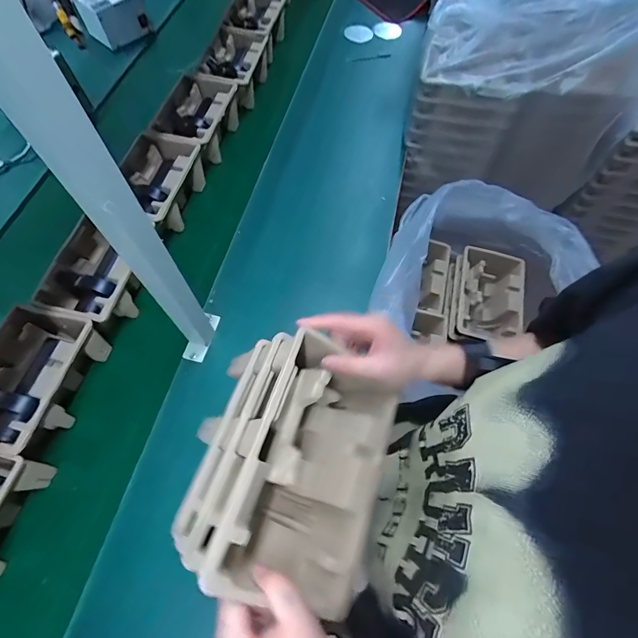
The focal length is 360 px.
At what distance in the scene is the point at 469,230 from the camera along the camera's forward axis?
87.2 centimetres

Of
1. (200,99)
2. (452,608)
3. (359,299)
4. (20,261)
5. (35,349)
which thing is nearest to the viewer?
(452,608)

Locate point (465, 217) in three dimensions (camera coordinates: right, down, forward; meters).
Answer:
(0.340, -0.236, 0.837)

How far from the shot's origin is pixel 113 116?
98.1cm

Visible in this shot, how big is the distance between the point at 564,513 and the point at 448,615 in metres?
0.099

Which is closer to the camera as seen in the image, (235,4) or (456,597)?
(456,597)

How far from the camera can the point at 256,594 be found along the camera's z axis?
0.276m

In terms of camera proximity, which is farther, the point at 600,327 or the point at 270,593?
the point at 270,593

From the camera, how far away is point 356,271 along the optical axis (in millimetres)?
1277

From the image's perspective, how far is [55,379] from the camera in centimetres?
56.3

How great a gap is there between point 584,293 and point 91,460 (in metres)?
0.867

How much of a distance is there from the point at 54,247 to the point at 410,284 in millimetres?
782

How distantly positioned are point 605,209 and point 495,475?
1.016 meters

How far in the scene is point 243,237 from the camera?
1.170m

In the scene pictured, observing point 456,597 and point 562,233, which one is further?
point 562,233

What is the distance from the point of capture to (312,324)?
355 mm

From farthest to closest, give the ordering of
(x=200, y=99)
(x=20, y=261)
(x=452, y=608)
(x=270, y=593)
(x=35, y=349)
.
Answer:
(x=200, y=99), (x=20, y=261), (x=35, y=349), (x=270, y=593), (x=452, y=608)

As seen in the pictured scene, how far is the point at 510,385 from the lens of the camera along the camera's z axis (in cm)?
26.3

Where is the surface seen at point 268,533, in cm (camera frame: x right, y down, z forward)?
(-5.1, 21.9, 36.7)

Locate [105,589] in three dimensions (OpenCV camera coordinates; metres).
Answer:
(-0.319, 0.405, 0.538)

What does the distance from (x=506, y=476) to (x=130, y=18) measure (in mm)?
1442

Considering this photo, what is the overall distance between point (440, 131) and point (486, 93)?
0.112 meters

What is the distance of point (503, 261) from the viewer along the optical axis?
846mm
